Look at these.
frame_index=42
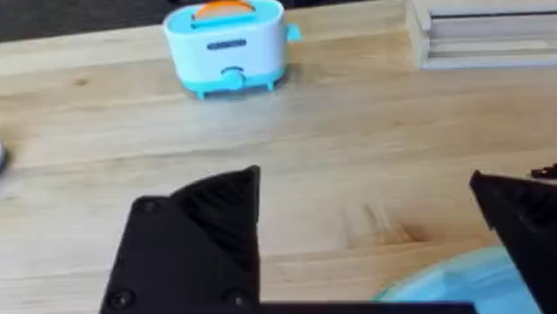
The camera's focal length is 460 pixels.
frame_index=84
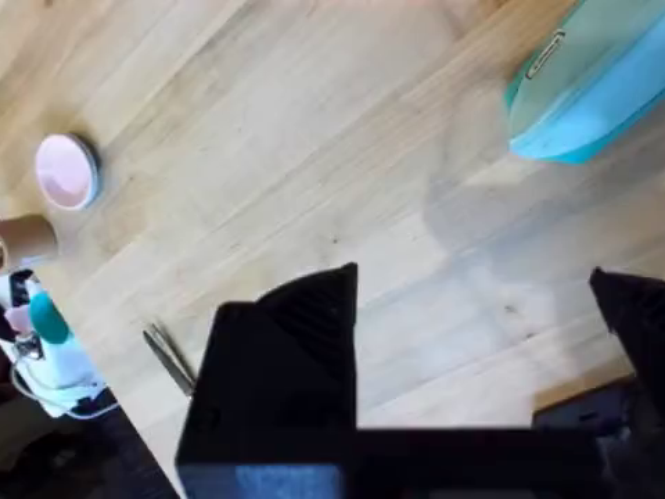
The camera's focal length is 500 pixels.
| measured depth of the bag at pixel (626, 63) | 10 inches |
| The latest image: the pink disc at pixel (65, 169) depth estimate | 23 inches |
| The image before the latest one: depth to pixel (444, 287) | 12 inches |
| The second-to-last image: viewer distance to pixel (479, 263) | 12 inches |
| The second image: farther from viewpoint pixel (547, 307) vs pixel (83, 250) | Pixel (83, 250) |
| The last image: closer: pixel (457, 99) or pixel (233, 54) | Pixel (457, 99) |
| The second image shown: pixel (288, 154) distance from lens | 18 inches |
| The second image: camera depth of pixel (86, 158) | 22 inches |
